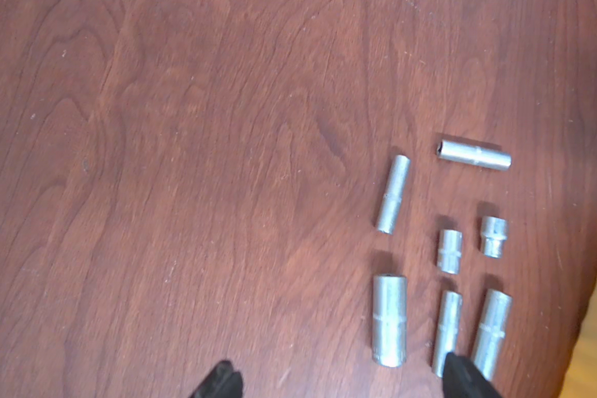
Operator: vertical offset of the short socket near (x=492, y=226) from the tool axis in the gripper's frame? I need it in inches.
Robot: down 1.6 inches
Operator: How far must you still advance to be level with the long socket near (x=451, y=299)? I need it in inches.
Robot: 3.7 inches
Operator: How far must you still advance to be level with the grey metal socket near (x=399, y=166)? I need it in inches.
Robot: 5.4 inches
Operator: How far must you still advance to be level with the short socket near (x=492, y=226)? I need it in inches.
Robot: 4.6 inches
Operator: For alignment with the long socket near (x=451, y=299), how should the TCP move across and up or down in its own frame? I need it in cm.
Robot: right 6.4 centimeters, down 7.4 centimeters
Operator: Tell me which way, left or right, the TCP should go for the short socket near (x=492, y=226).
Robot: right
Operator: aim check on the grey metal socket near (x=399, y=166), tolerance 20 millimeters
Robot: no
